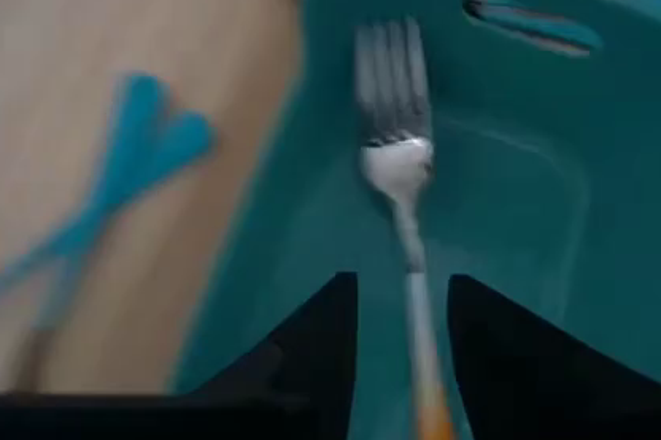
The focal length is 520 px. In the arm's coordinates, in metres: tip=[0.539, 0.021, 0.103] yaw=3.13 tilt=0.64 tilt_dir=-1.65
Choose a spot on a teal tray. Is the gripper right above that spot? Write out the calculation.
Teal tray: at (591, 204)
Spot straight below the gripper: (377, 334)
Error right in the picture ≈ 0.087 m
Error up in the picture ≈ 0.052 m
Picture right, in the arm's axes = (cos(yaw), sin(yaw)) = (cos(3.13), sin(3.13)) = (-1.000, 0.012)
Picture up, in the arm's axes = (-sin(yaw), cos(yaw)) = (-0.012, -1.000)
Move = error right × picture right + error up × picture up = 0.087 × (-1.000, 0.012) + 0.052 × (-0.012, -1.000) = (-0.088, -0.051) m
New position = tip + move = (0.539, 0.021) + (-0.088, -0.051) = (0.451, -0.030) m
Distance to move = √((-0.088)² + (-0.051)²) = 0.102 m
Lined up (within 0.02 m)? 0.102 ≥ 0.02, so no
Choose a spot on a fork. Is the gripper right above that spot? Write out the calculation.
Fork: at (390, 75)
Spot straight below the gripper: (377, 334)
Error right in the picture ≈ 0.003 m
Error up in the picture ≈ 0.095 m
Picture right, in the arm's axes = (cos(yaw), sin(yaw)) = (cos(3.13), sin(3.13)) = (-1.000, 0.012)
Picture up, in the arm's axes = (-sin(yaw), cos(yaw)) = (-0.012, -1.000)
Move = error right × picture right + error up × picture up = 0.003 × (-1.000, 0.012) + 0.095 × (-0.012, -1.000) = (-0.004, -0.095) m
New position = tip + move = (0.539, 0.021) + (-0.004, -0.095) = (0.535, -0.074) m
Distance to move = √((-0.004)² + (-0.095)²) = 0.095 m
Lined up (within 0.02 m)? 0.095 ≥ 0.02, so no
